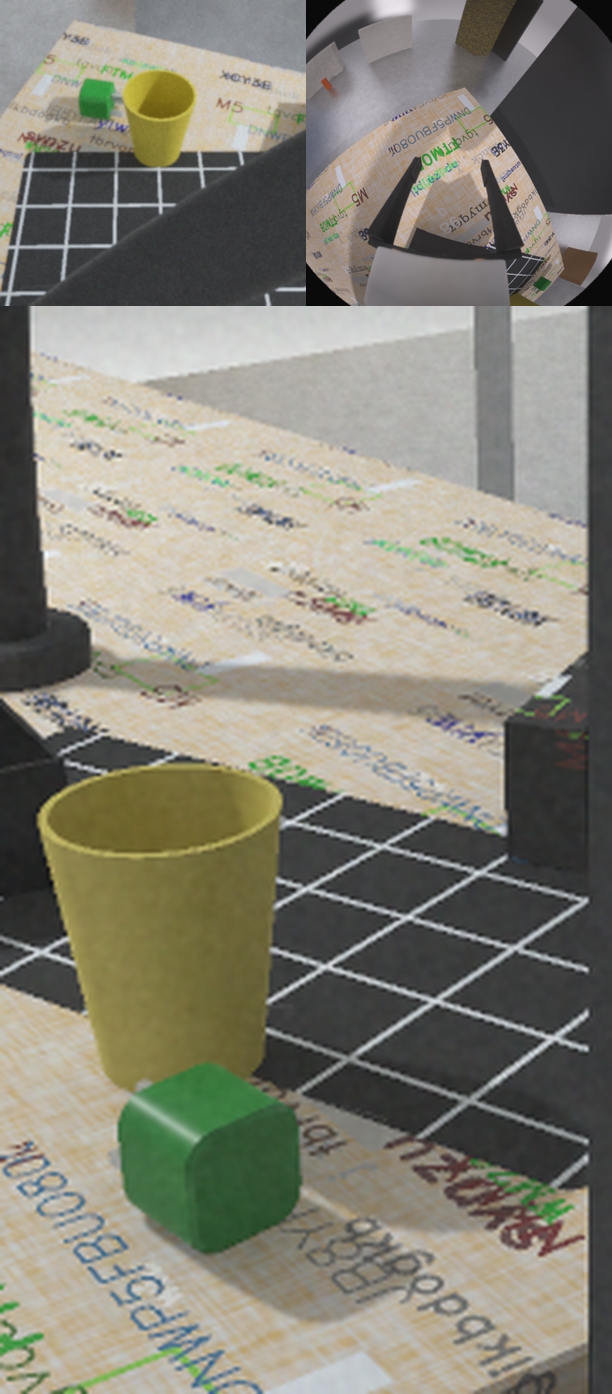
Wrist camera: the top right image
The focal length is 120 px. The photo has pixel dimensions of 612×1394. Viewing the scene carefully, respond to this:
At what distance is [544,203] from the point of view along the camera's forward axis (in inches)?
22.14

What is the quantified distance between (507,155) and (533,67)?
36.6 cm

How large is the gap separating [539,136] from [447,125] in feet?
1.466

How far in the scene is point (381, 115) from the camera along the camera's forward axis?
84.6 centimetres

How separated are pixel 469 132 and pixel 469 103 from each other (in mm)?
63

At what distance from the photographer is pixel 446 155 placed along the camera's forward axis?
17.4cm

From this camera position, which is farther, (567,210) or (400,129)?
(567,210)

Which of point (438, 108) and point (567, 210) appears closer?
point (438, 108)

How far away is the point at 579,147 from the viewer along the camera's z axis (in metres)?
0.269

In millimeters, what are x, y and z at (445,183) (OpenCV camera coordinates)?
(-20, 44, 163)

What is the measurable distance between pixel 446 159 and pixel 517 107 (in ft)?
1.476

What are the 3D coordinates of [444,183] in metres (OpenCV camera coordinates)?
(-0.022, 0.043, 0.163)

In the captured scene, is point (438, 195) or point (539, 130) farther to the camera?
point (539, 130)

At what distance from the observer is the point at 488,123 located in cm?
20.5

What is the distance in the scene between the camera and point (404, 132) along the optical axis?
0.556 feet

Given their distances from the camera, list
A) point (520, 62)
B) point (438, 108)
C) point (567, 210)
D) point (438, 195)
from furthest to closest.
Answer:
1. point (520, 62)
2. point (567, 210)
3. point (438, 108)
4. point (438, 195)

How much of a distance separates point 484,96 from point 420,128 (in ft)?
3.816

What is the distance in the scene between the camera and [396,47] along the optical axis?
1.031 m

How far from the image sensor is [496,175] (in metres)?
0.183

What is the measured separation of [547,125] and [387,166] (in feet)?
1.725

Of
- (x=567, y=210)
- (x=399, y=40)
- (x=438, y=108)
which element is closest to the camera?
(x=438, y=108)

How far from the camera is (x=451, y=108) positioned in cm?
19.7

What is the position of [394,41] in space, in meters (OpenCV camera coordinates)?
(-0.895, -1.559, 0.911)
